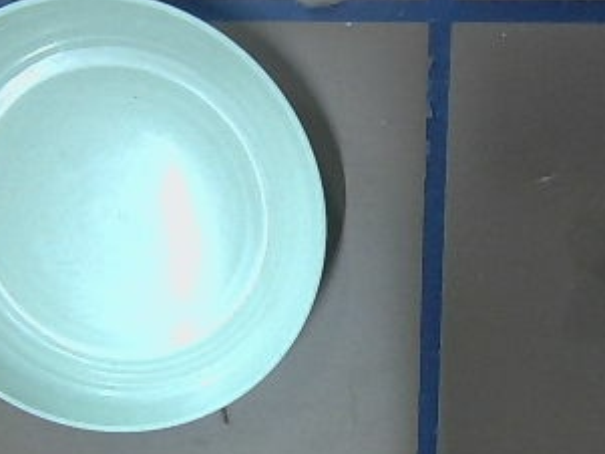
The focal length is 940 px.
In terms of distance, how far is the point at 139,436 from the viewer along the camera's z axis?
0.474 meters

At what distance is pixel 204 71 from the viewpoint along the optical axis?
424mm

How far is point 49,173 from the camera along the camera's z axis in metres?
0.447

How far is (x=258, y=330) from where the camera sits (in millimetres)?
441

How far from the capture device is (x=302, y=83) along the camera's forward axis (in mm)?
433

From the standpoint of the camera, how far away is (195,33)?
1.356 feet

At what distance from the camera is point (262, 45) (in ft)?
1.418

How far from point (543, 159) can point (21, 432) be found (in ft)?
0.954

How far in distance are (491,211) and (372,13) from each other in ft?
0.341

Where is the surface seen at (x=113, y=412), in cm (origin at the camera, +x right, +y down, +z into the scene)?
(-9.0, 8.9, 45.0)

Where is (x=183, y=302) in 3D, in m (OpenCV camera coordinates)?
(-0.056, 0.036, 0.451)

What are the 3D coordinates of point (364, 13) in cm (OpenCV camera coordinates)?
(2.8, -9.4, 42.5)

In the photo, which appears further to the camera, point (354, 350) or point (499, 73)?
point (354, 350)

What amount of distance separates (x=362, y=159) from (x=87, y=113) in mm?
126

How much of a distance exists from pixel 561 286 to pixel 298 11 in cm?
17.5

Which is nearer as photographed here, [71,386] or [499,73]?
[499,73]

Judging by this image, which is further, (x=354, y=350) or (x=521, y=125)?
(x=354, y=350)

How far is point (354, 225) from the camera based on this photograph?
44.3 cm

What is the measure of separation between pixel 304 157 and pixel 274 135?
0.056 ft

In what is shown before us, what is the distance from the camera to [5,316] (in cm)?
45.7

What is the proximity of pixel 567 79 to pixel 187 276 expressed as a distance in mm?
196
